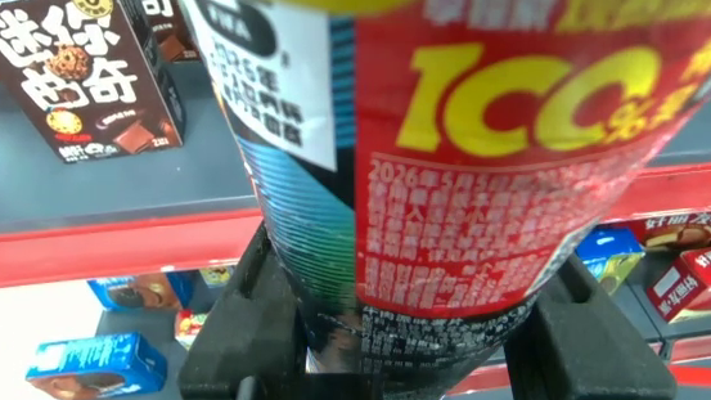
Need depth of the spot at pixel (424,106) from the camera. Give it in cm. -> 3.8 cm
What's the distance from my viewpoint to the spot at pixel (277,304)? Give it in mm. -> 79 mm
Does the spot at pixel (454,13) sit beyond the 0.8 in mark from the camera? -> yes
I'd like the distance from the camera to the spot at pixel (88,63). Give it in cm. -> 26.9 cm
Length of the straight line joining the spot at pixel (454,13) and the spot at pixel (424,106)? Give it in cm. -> 0.8 cm
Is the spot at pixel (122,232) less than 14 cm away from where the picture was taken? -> no
